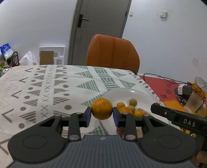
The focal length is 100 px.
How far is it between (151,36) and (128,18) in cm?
70.3

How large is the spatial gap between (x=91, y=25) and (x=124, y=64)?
101.7cm

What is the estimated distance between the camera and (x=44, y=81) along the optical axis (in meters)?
0.297

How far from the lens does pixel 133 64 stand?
77.5 cm

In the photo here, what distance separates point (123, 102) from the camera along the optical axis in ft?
0.927

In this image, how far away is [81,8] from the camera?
1.102 meters

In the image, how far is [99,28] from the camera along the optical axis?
137.7 centimetres

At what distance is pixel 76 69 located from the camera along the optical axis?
0.413m

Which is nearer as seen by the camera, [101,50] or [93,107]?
[93,107]

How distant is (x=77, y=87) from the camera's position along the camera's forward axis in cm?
30.8

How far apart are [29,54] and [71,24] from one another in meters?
0.812

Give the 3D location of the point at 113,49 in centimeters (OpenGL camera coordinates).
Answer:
(8.8, 29.9, -73.3)

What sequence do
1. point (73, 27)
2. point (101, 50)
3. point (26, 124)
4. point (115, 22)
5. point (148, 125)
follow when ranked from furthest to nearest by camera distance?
point (115, 22) > point (73, 27) > point (101, 50) > point (26, 124) > point (148, 125)

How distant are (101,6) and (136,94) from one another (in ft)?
5.171

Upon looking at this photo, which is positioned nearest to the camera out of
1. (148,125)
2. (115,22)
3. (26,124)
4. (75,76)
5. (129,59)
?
(148,125)

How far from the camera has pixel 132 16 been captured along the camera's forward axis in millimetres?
1211

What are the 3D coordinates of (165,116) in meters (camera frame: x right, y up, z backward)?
(0.106, -0.050, -0.133)

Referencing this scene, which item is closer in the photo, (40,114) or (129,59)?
(40,114)

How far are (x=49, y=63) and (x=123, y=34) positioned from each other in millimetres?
1375

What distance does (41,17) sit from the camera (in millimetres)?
970

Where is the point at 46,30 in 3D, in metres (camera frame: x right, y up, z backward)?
(-0.881, 0.877, -1.143)

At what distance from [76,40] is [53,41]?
0.388 metres
